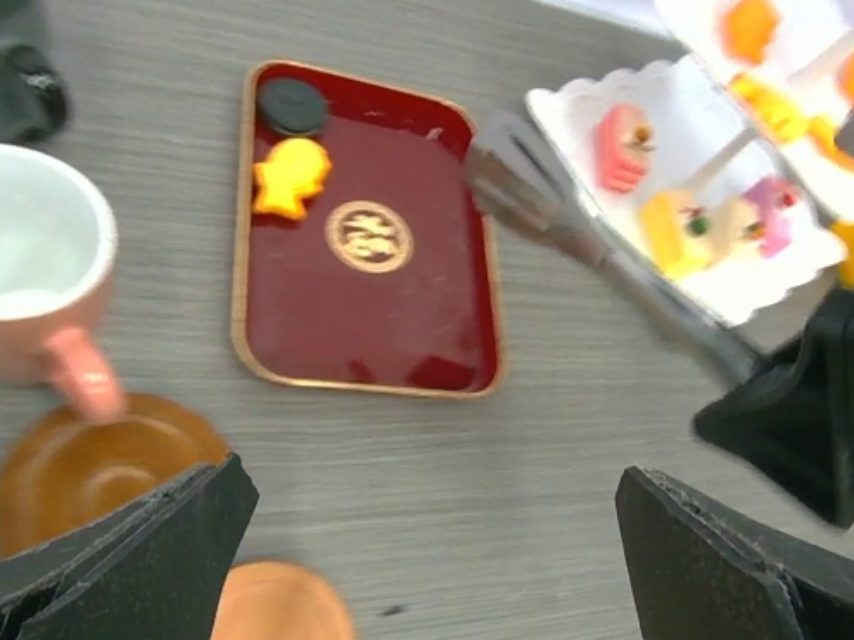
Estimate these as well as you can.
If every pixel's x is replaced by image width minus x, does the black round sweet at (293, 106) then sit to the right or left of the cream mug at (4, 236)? left
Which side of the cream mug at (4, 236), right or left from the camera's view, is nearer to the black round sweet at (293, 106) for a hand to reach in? right
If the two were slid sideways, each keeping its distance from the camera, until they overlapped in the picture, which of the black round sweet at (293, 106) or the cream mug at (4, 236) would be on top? the cream mug
